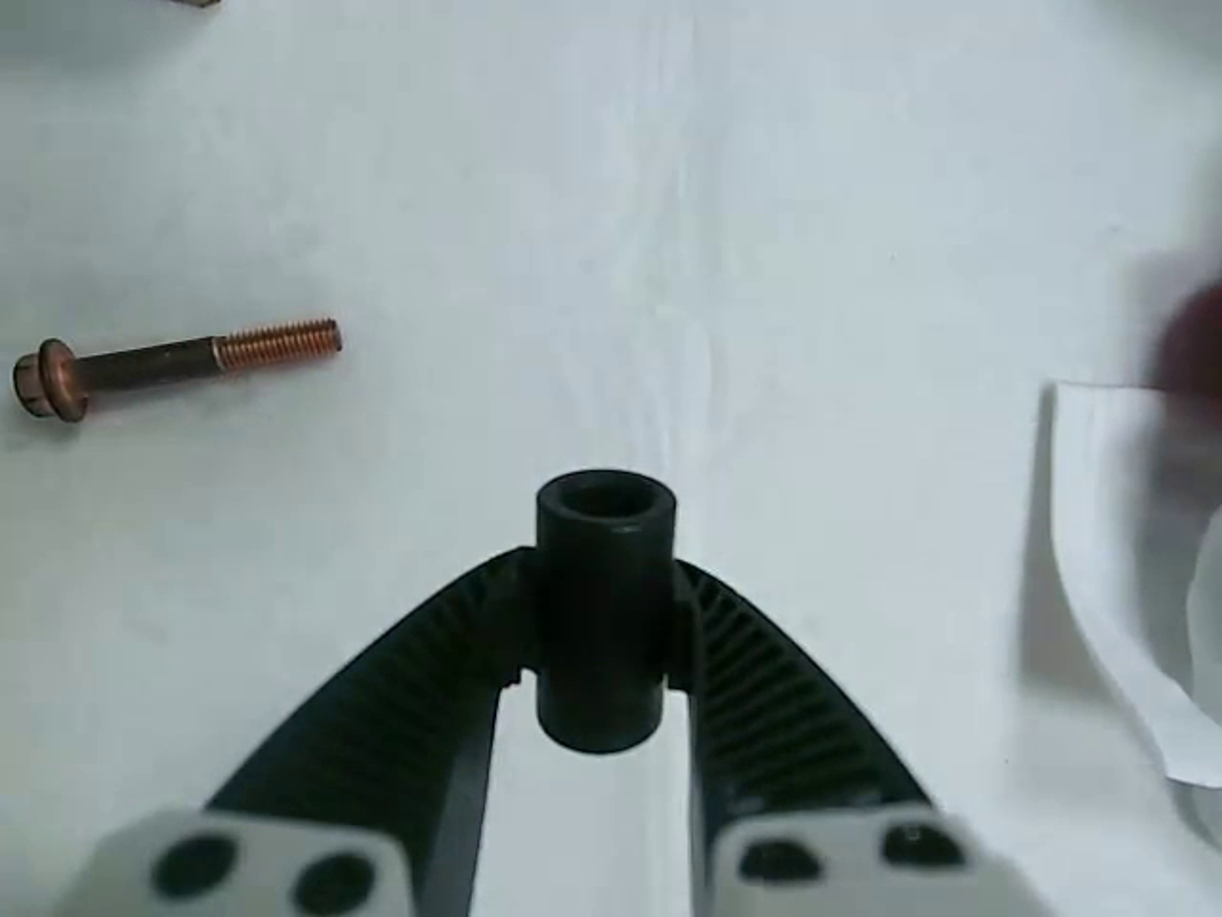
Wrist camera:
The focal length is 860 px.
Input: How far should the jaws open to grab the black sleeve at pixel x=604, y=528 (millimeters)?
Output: 19
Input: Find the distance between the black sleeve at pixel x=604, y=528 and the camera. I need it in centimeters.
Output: 11.4
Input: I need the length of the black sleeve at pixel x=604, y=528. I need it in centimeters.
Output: 4.2
